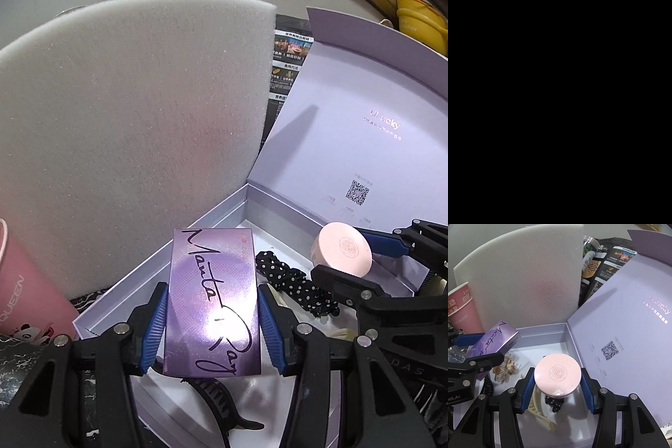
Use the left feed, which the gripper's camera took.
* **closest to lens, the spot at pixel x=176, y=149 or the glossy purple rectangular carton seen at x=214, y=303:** The glossy purple rectangular carton seen at x=214, y=303.
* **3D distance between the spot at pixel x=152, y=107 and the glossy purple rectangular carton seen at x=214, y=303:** 13.1 centimeters.
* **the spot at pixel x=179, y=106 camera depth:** 13.3 centimeters.
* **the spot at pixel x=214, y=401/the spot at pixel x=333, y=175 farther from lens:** The spot at pixel x=333, y=175.
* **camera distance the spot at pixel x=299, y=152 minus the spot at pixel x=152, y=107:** 7.9 centimeters.
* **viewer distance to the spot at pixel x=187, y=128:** 14.9 centimeters.
